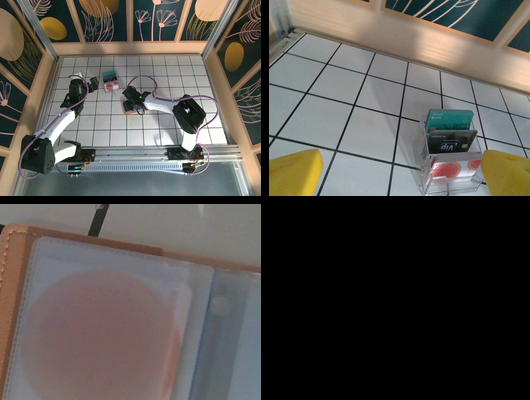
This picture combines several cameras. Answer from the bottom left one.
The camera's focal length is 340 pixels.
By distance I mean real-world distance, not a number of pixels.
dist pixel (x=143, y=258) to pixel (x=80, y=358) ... 4.1 cm.
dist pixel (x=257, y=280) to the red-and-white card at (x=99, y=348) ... 5.9 cm.
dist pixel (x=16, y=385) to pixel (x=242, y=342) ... 8.0 cm.
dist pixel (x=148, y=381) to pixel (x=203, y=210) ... 6.4 cm.
